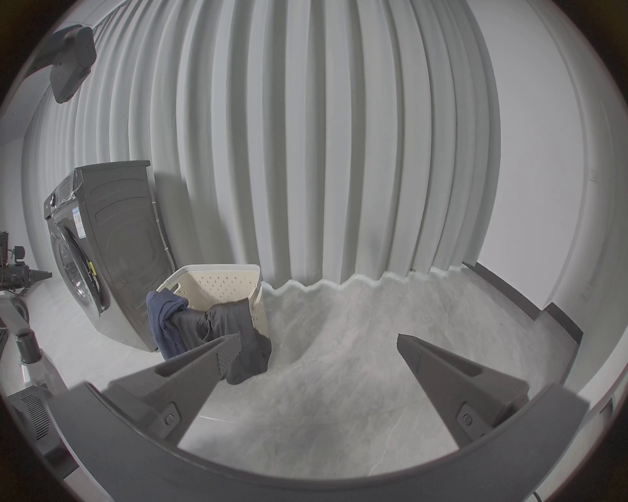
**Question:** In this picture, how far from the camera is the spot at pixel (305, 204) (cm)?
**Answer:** 84.7 centimeters

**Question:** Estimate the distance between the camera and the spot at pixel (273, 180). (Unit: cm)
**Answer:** 79.0 centimeters

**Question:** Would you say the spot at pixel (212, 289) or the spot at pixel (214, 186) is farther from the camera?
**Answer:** the spot at pixel (214, 186)

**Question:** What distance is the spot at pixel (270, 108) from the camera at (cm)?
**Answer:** 63.7 centimeters

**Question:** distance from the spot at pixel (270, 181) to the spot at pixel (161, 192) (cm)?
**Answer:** 62.5 centimeters

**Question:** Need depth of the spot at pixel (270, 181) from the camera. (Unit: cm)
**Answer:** 77.7 centimeters

